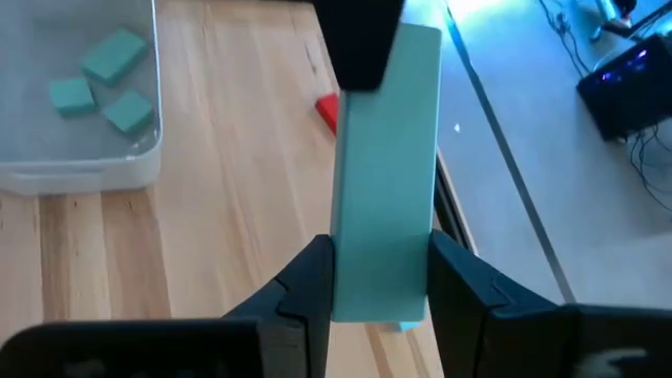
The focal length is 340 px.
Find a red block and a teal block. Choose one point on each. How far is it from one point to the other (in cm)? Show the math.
Red block: at (328, 101), depth ≈ 42.9 cm
Teal block: at (389, 117), depth ≈ 9.9 cm
Gap across the image ≈ 9.5 cm
Depth gap = 42.9 − 9.9 = 33.0 cm
Straight-line distance = √(gap across the image² + depth gap²) = √(9.5² + 33.0²) = 34.3 cm
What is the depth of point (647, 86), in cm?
207.1
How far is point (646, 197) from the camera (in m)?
2.241
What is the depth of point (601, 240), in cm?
192.8
